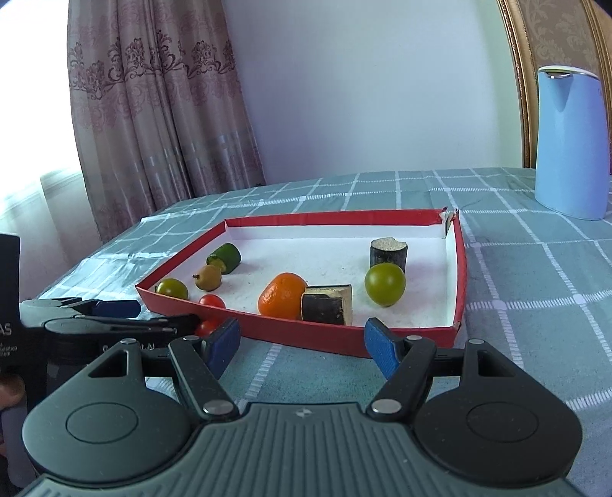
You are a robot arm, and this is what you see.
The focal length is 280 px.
Looking through the camera, the surface at (467, 60) is about 28.1 inches away.
Looking through the camera, the surface at (234, 72) is about 47.2 inches away.
Looking through the camera, the surface at (311, 82) is about 42.3 inches away.
Looking through the camera, the surface at (364, 167) is about 45.6 inches away.
